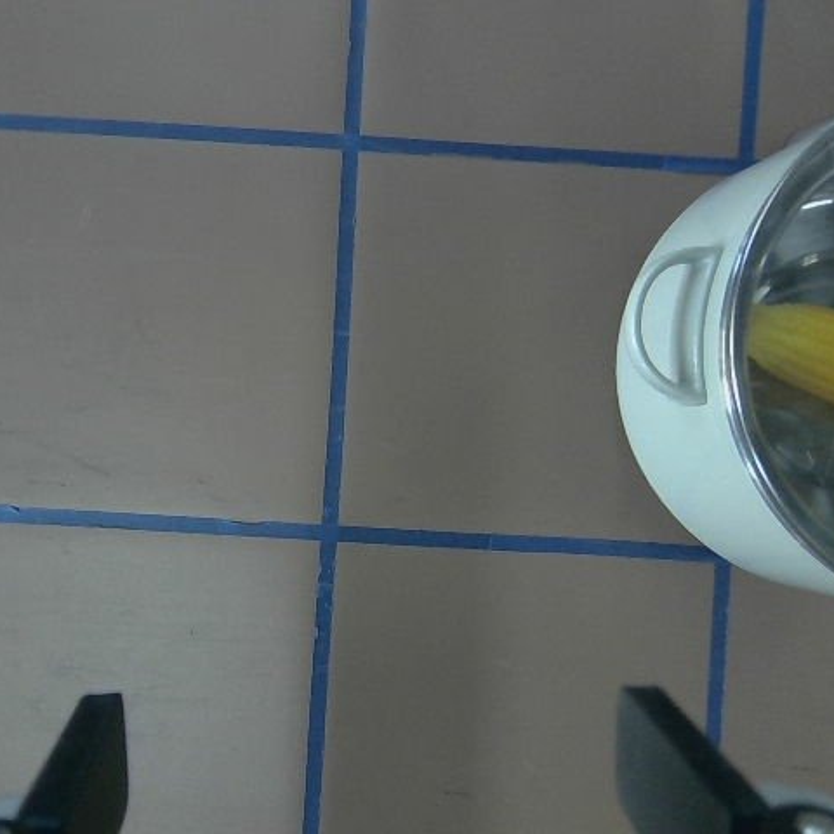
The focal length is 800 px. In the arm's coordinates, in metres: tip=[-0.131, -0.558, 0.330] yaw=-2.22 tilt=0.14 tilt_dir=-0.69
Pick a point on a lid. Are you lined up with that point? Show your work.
Lid: pixel (789, 303)
Going straight down, the gripper lands at: (320, 532)
Offset right in the image ≈ 0.257 m
Offset up in the image ≈ 0.128 m
Image right, in the arm's axes = (cos(yaw), sin(yaw)) = (cos(-2.22), sin(-2.22)) = (-0.605, -0.797)
Image up, in the arm's axes = (-sin(yaw), cos(yaw)) = (0.797, -0.605)
Move = offset right × image right + offset up × image up = 0.257 × (-0.605, -0.797) + 0.128 × (0.797, -0.605) = (-0.053, -0.282) m
Goal = tip + move = (-0.131, -0.558) + (-0.053, -0.282) = (-0.184, -0.840) m
Length of the move = √((-0.053)² + (-0.282)²) = 0.287 m
Lined up (within 0.02 m)? 0.287 ≥ 0.02, so no
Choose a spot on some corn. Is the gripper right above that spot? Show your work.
Corn: pixel (801, 343)
Going straight down, the gripper lands at: (320, 532)
Offset right in the image ≈ 0.244 m
Offset up in the image ≈ 0.102 m
Image right, in the arm's axes = (cos(yaw), sin(yaw)) = (cos(-2.22), sin(-2.22)) = (-0.605, -0.797)
Image up, in the arm's axes = (-sin(yaw), cos(yaw)) = (0.797, -0.605)
Move = offset right × image right + offset up × image up = 0.244 × (-0.605, -0.797) + 0.102 × (0.797, -0.605) = (-0.066, -0.256) m
Goal = tip + move = (-0.131, -0.558) + (-0.066, -0.256) = (-0.197, -0.814) m
Length of the move = √((-0.066)² + (-0.256)²) = 0.264 m
Lined up (within 0.02 m)? 0.264 ≥ 0.02, so no
